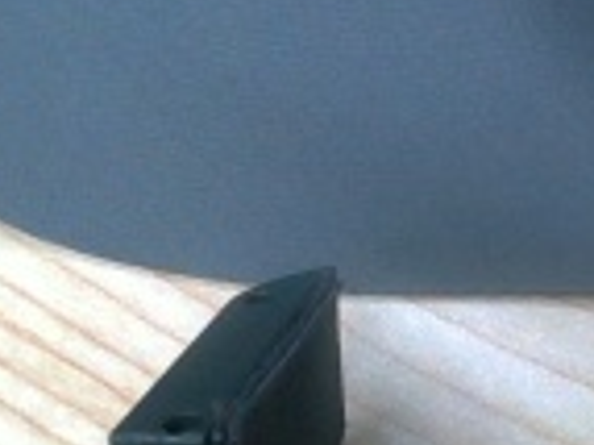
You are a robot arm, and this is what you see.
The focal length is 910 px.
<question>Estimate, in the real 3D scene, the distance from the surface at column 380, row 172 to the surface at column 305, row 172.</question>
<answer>Approximately 0.4 in.</answer>
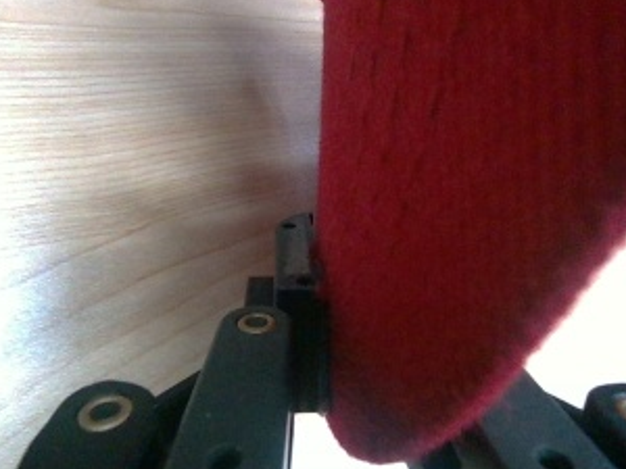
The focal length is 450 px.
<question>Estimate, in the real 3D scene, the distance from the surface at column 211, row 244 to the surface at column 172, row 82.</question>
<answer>Approximately 2.5 in.</answer>
